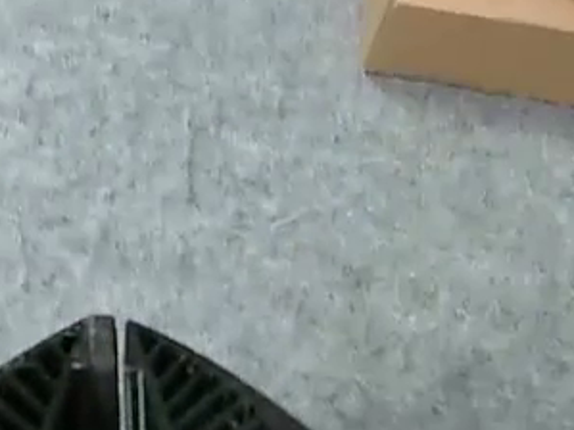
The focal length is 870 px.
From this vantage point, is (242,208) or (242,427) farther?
(242,208)

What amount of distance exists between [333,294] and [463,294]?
0.145 ft

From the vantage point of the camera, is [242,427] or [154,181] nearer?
[242,427]

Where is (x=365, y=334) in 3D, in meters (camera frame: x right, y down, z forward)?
(0.026, 0.040, 0.303)

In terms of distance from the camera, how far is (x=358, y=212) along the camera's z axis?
33.0 centimetres

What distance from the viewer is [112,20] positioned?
0.37m

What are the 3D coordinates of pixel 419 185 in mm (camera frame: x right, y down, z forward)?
(49, -11, 339)

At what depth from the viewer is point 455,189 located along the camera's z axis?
339mm

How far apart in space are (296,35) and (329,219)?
92 mm

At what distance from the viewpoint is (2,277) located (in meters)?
0.30

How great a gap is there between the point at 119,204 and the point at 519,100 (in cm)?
16.5

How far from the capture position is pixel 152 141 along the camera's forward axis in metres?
0.34

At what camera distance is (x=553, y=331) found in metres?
0.31

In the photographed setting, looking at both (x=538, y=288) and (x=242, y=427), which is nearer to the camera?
(x=242, y=427)

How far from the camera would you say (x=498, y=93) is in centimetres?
36.4

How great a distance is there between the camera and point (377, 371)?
0.971ft

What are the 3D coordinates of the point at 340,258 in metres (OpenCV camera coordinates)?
(0.019, 0.015, 0.318)

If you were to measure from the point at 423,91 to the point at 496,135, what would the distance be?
0.108ft

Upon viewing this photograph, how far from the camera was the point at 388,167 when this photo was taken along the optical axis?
0.34 meters

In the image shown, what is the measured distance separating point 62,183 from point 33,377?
0.21 metres

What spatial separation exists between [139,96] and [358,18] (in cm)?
10.2
